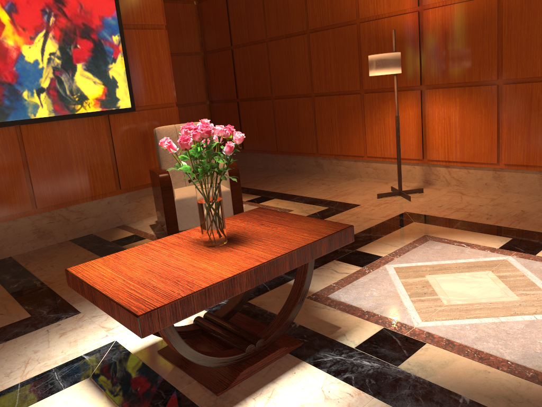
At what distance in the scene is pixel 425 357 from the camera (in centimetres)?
210

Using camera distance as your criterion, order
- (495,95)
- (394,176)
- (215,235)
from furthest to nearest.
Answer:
1. (394,176)
2. (495,95)
3. (215,235)

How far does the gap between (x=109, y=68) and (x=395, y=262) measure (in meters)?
3.17

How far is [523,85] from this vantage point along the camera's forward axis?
14.0ft

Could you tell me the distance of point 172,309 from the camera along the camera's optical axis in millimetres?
1669

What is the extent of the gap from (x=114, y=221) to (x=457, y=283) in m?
3.35

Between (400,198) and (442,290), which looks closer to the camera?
(442,290)

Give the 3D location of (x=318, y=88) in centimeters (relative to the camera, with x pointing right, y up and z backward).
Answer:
(61, 124, -608)

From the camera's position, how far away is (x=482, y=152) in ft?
15.3

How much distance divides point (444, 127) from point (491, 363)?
3.32 meters

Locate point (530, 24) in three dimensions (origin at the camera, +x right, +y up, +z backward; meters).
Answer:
(2.27, 1.40, -4.12)

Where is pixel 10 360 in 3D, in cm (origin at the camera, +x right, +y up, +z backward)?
(-134, -91, -242)

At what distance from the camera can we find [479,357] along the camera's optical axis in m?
2.06

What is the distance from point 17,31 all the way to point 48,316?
246cm

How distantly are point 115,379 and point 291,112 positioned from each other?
488 cm

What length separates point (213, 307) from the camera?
2.79 meters

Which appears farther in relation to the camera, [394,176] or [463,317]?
[394,176]

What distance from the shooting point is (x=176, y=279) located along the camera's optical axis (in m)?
1.87

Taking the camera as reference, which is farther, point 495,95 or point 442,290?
point 495,95

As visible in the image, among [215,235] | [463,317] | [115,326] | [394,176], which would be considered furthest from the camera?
[394,176]

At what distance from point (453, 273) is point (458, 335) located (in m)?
0.73

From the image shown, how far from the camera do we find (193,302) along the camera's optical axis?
5.67ft

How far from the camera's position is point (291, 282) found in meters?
3.02
